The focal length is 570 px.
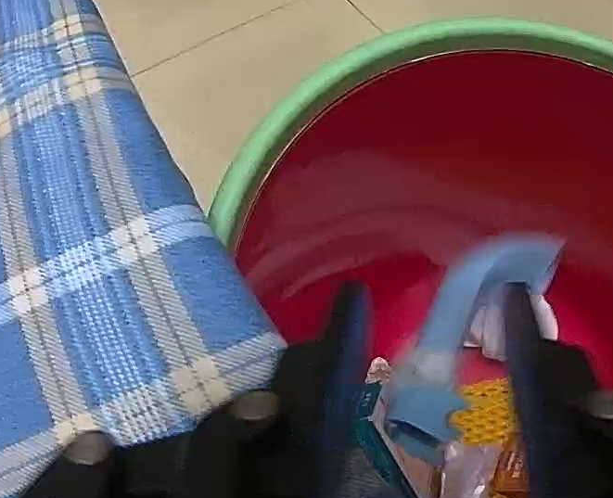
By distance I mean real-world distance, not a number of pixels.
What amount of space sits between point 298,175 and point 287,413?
0.15 m

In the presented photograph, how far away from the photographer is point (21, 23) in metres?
0.21

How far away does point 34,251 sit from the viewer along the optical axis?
0.17 metres

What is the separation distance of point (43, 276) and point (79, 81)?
0.245ft

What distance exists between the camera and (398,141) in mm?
251

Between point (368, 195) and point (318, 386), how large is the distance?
0.19 m

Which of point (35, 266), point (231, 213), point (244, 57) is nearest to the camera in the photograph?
point (35, 266)

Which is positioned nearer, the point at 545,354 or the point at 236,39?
the point at 545,354

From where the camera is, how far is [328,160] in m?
0.23

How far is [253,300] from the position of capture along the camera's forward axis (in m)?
0.16

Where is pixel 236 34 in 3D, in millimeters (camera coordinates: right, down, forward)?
(-137, -377, 977)

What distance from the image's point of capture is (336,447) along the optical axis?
0.09 metres

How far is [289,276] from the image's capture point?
0.26m

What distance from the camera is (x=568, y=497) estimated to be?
2.54 inches

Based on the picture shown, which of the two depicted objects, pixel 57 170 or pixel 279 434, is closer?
pixel 279 434

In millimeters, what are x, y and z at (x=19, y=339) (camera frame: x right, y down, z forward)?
(-86, 29, 153)

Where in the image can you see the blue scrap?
(449, 327)

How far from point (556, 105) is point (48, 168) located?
8.43 inches
